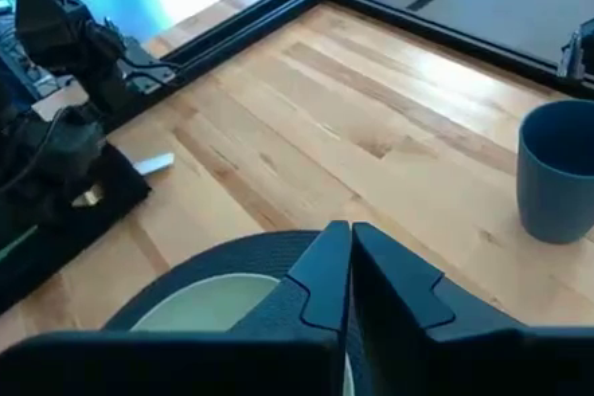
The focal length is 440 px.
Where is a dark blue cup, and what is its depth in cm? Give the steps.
Location: (582, 144)
Opposite edges: (581, 101), (581, 236)
Apparent size = 236 - 101 = 135 px
True size ≈ 10.8 cm
Distance from the camera = focal length · true size / apparent size = 440 · 10.8 / 135 = 35.2 cm
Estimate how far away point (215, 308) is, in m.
0.38
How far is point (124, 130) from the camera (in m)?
0.60
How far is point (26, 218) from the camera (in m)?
0.40
